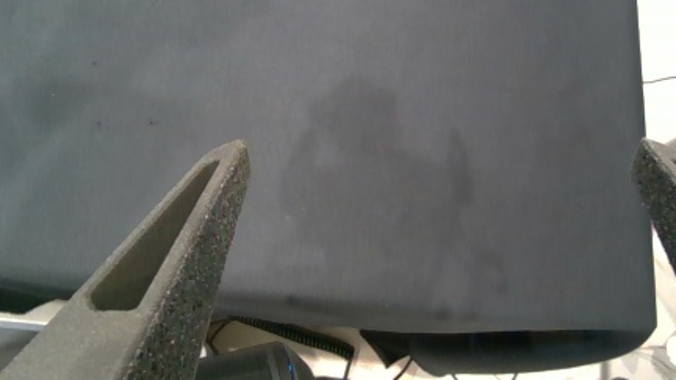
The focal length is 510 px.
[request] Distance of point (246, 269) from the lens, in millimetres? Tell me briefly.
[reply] The range from the camera to point (246, 269) is 342mm.
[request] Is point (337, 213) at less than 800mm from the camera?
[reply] Yes
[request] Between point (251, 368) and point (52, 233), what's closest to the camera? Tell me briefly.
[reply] Between point (251, 368) and point (52, 233), the lens is nearest to point (251, 368).
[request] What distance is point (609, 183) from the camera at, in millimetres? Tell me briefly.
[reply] Looking through the camera, point (609, 183) is about 373mm away.
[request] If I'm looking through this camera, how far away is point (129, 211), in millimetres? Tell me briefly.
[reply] Along the camera's viewing axis, point (129, 211) is 345mm out.
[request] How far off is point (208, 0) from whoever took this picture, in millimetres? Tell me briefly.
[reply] Along the camera's viewing axis, point (208, 0) is 385mm out.
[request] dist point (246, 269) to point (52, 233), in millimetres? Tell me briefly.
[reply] A string stretched from point (246, 269) to point (52, 233) would measure 121mm.
